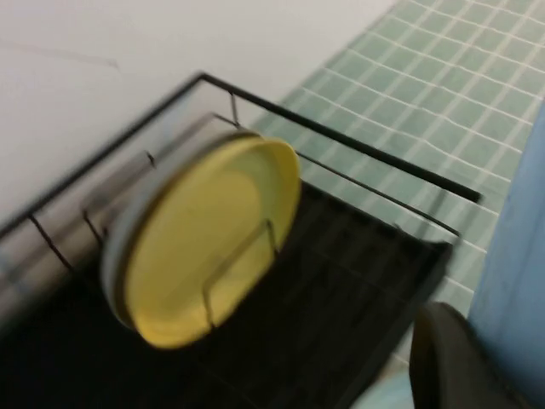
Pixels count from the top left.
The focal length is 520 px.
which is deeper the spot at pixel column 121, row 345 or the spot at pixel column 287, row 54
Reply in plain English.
Comparing how far the spot at pixel column 121, row 345 and the spot at pixel column 287, row 54 are from the camera, the farther is the spot at pixel column 287, row 54.
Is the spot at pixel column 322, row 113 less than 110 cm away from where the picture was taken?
yes
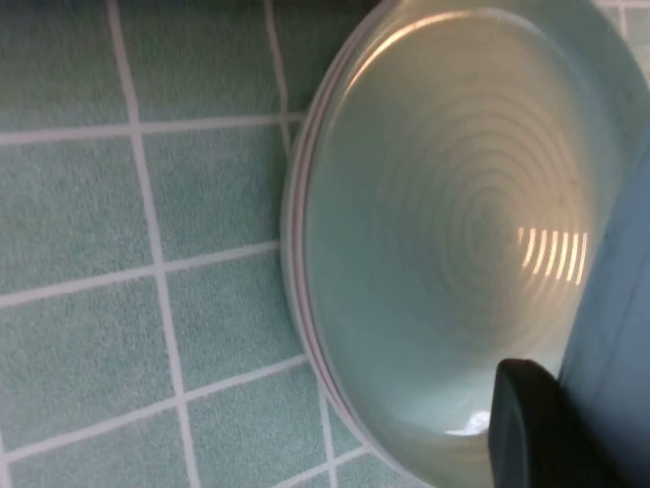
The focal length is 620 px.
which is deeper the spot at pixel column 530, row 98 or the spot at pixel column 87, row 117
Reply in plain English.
Comparing how far the spot at pixel column 530, row 98 and the spot at pixel column 87, row 117 are from the camera, the farther is the spot at pixel column 530, row 98.
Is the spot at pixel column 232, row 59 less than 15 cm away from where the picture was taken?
no
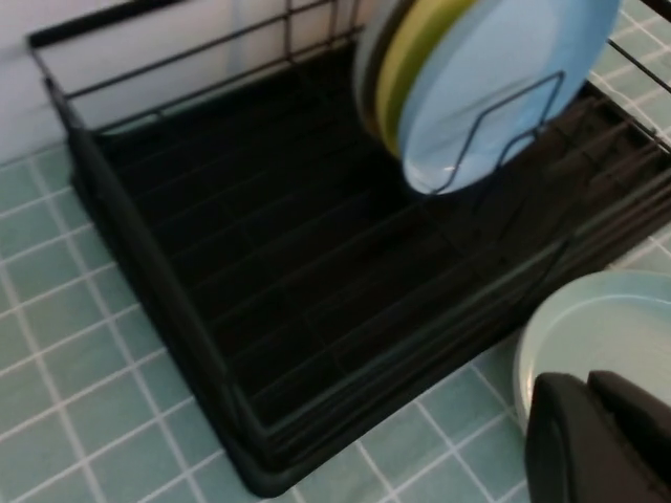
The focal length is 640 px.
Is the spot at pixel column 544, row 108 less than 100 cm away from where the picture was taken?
yes
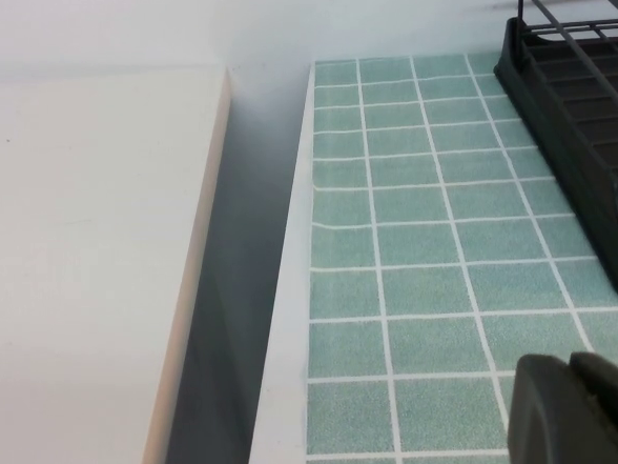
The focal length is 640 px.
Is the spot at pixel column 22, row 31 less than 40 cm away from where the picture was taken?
no
